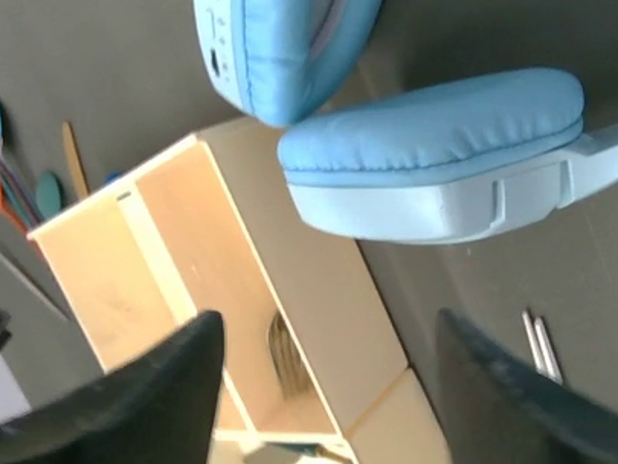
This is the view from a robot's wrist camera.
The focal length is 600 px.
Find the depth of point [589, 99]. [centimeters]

Maybe 23.3 centimeters.

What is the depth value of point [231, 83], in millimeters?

It's about 246 millimeters away.

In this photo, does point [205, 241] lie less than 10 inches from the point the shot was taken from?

no

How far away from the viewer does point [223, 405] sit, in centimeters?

Around 38.4 centimeters.

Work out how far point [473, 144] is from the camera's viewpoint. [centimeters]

That's 18.1 centimeters.

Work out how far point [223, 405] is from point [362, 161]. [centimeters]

About 23.9 centimeters.

